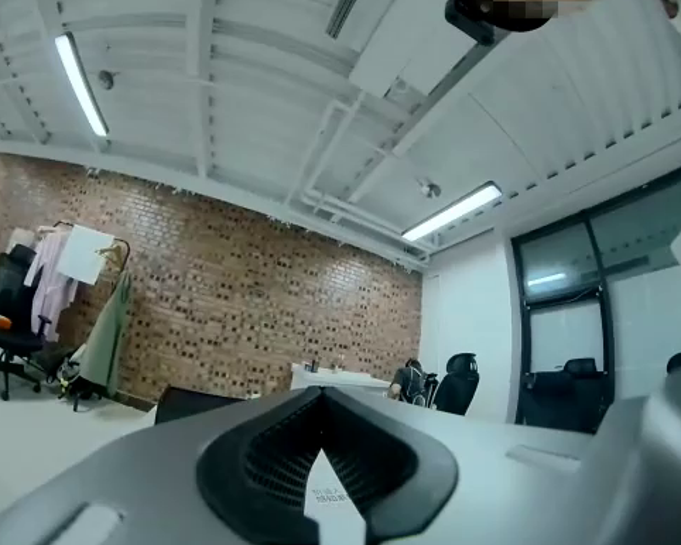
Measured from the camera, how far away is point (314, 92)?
1.452m

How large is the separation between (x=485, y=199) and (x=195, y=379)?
10.462 feet

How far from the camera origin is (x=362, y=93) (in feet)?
3.887

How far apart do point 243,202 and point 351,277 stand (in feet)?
5.323

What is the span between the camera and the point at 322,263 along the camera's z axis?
260.6 cm

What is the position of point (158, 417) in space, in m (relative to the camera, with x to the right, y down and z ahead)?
(-0.375, 0.303, 0.294)

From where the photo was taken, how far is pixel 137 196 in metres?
1.779

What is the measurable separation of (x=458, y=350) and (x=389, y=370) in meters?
0.910

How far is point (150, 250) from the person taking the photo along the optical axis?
1742 mm

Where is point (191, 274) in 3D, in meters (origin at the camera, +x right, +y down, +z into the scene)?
(-1.532, 0.005, 1.889)

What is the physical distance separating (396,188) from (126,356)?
3.398m

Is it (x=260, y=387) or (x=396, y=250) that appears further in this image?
(x=396, y=250)

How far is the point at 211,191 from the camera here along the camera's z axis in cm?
219.1

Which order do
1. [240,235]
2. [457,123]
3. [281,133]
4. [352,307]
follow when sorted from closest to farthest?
[457,123], [281,133], [240,235], [352,307]

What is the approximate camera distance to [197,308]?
1833mm

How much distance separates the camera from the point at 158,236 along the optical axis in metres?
1.815

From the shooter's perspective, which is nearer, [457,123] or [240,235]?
[457,123]

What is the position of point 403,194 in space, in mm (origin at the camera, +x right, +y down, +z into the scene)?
(751, -931, 2446)

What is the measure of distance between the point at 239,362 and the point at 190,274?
104.7cm

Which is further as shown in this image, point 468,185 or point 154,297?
point 468,185

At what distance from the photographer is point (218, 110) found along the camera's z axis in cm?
159.1

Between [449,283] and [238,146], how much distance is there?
3.149 m

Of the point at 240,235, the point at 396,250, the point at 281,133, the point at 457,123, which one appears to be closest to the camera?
the point at 457,123
